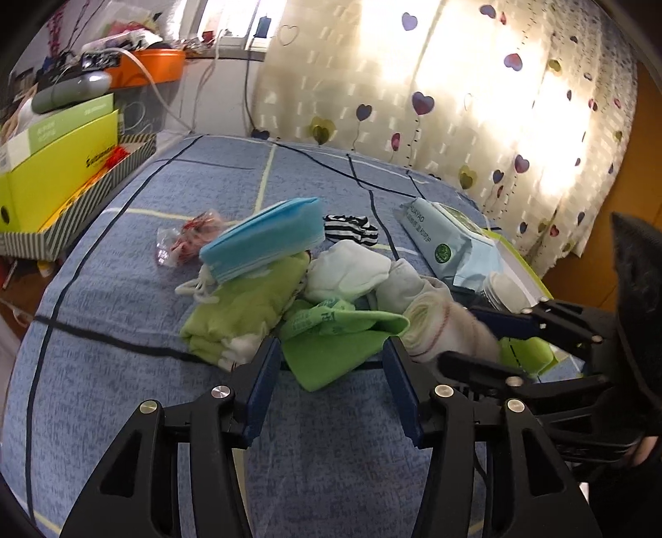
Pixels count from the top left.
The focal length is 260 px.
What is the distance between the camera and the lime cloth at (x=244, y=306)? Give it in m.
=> 0.146
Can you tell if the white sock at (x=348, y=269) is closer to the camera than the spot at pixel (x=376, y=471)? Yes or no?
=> No
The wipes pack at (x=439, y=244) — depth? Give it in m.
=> 0.291
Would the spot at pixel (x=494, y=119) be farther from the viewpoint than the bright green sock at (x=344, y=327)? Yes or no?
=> Yes
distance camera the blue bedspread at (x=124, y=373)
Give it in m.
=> 0.115
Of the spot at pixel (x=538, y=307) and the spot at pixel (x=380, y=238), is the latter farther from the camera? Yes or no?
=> Yes
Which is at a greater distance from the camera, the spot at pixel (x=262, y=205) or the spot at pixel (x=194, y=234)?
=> spot at pixel (x=262, y=205)
